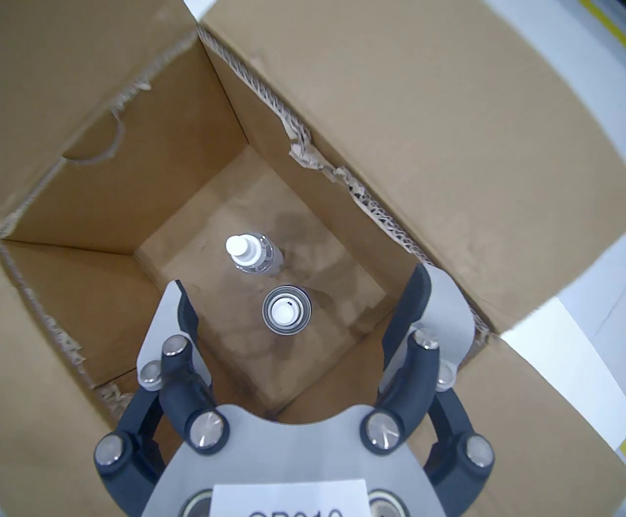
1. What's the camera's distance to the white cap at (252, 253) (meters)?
0.176 meters
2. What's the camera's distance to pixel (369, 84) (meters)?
0.141 meters
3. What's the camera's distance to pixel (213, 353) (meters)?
0.300 meters
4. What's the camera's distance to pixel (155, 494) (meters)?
0.047 meters
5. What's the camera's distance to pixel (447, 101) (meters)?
0.133 meters
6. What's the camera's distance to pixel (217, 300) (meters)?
0.302 meters
